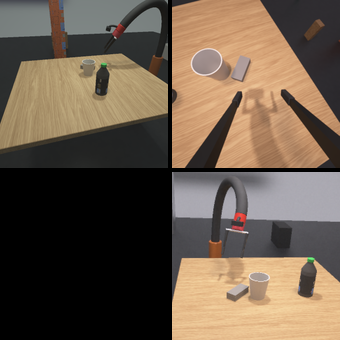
1. Now determine: the block at x=241, y=68 or point x=228, y=36, which is farther from the camera?
point x=228, y=36
2. I want to know how far the block at x=241, y=68 is from the cup at x=210, y=64. (Unit: millimetres) Number only.
117
3. does the cup at x=210, y=64 sit closer to the lens than point x=277, y=48 does
Write 1 for yes and 0 for no.
1
4. Is point x=269, y=33 less than 710 mm away from where the picture was taken? Write 1 for yes and 0 for no.
1
5. Which sits further from the lens, point x=265, y=102 or point x=276, y=35?
point x=276, y=35
6. What is the true 3D distance from point x=228, y=36 to point x=277, y=48, in millimetres? Number only.
258
7. Depth to point x=308, y=29, please. (Unit: millimetres) Number only.
1100
